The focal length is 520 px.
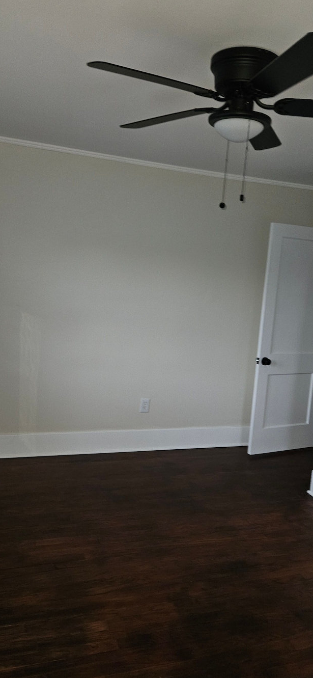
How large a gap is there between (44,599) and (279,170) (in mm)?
3243

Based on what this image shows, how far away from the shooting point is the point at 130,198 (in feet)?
13.2

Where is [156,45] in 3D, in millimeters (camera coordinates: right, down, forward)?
(0, -1112, 1980)

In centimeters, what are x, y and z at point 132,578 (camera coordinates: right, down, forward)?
(-12, 117, 257)

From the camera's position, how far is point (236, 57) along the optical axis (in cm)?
193

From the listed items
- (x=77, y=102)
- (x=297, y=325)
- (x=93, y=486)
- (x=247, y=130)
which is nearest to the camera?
(x=247, y=130)

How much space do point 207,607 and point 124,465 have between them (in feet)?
5.54

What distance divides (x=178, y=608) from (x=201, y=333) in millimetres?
2388

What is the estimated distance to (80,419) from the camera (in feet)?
13.5

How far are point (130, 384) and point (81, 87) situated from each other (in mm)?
2355

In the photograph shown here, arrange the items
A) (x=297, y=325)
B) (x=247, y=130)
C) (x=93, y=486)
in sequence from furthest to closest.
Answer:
(x=297, y=325)
(x=93, y=486)
(x=247, y=130)

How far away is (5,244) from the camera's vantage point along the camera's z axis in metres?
3.76

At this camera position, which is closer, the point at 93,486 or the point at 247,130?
the point at 247,130

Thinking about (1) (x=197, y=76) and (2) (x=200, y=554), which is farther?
(2) (x=200, y=554)

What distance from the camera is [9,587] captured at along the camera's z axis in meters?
2.42

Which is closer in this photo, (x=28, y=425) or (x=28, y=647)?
(x=28, y=647)

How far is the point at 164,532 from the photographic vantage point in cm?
303

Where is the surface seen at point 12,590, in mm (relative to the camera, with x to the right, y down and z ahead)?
(-656, 1149, 2403)

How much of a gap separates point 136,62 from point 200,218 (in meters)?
2.13

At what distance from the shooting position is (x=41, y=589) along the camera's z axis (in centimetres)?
243

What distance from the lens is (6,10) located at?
5.92 feet

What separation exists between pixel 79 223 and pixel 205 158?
1.04 m

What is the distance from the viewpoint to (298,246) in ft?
14.3
